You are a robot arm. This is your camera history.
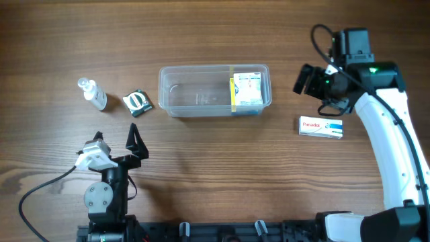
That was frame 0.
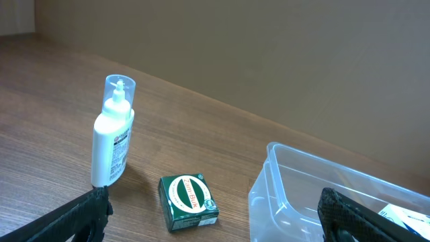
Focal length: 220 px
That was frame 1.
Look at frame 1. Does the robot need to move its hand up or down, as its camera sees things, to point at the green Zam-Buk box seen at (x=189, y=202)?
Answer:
down
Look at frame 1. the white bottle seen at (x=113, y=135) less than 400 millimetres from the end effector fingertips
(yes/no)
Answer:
yes
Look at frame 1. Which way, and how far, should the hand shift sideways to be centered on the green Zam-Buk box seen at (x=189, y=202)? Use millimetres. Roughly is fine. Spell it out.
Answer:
left by thirty-two millimetres
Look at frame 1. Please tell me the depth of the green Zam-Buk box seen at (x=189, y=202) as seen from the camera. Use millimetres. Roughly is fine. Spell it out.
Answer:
two hundred sixty-five millimetres
